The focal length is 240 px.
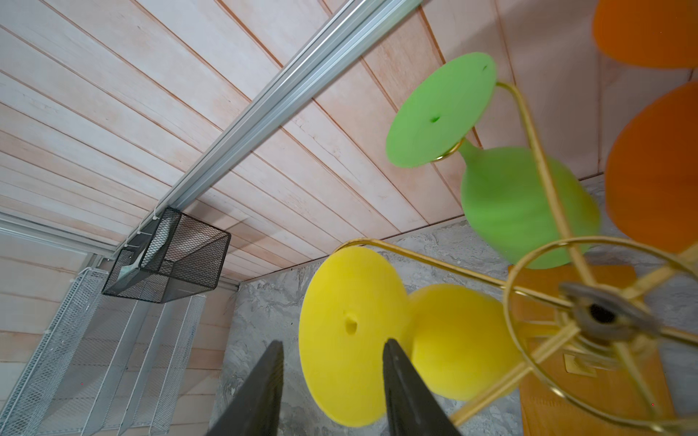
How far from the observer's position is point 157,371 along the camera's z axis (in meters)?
0.67

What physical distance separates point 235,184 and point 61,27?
0.27m

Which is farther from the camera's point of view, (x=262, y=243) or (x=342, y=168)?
(x=262, y=243)

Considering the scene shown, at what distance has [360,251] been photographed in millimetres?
141

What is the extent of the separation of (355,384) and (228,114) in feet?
1.11

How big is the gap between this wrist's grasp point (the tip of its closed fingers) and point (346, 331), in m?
0.04

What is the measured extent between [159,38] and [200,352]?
87.9 centimetres

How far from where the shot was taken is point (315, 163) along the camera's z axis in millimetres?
400

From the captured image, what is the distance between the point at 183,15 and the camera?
0.797ft

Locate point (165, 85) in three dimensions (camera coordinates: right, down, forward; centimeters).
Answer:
(-20.9, -15.3, 30.8)

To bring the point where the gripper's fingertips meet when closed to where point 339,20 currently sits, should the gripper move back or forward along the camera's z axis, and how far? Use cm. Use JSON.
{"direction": "forward", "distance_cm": 10.3}

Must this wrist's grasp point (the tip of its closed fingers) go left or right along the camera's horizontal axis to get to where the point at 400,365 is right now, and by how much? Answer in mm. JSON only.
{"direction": "right", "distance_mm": 23}

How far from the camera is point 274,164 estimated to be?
410 mm

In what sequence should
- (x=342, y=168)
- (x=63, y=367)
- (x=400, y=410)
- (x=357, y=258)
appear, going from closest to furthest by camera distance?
(x=400, y=410)
(x=357, y=258)
(x=342, y=168)
(x=63, y=367)

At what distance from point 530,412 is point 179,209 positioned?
0.60 metres

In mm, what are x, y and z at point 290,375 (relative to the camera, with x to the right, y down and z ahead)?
(-13, 47, 75)

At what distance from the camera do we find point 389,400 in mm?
85

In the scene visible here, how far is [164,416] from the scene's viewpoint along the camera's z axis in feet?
2.07

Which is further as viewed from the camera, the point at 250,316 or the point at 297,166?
the point at 250,316

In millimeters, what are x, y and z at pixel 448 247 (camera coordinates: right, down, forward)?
(215, 57, 451)

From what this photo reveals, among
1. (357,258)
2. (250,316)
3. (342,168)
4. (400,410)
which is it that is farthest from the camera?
(250,316)

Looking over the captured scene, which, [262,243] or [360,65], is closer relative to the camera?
[360,65]

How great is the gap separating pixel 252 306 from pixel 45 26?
73.5 centimetres

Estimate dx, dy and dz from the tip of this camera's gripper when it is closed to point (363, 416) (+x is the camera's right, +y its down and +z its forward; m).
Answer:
(0.015, 0.035, 0.015)

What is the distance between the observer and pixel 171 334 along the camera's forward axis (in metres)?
0.69

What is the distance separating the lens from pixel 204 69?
11.33 inches

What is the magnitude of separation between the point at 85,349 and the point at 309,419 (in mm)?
608
